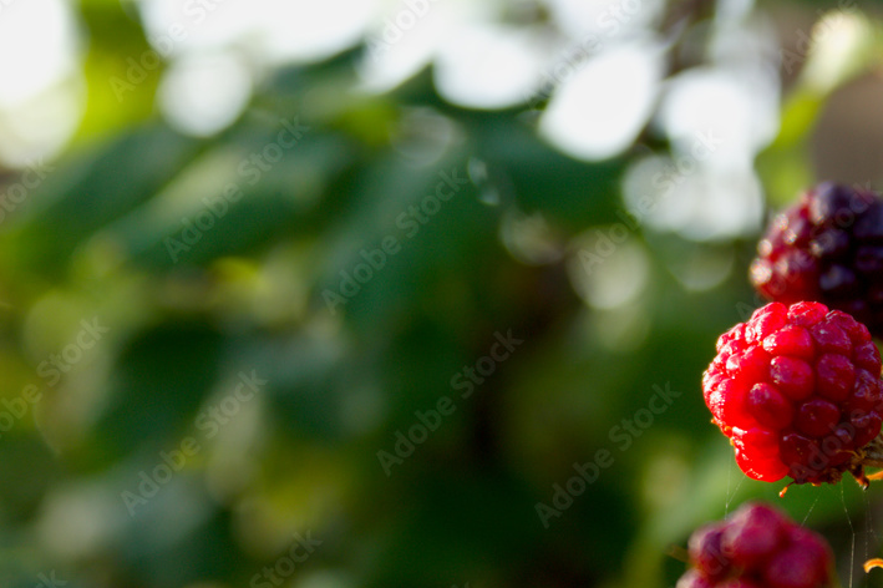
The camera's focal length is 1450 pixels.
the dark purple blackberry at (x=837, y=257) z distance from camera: 14.0 centimeters.
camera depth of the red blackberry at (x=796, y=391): 11.8 centimeters.
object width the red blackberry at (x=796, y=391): 1.5 centimeters.
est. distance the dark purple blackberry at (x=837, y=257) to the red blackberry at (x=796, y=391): 2.6 centimeters.
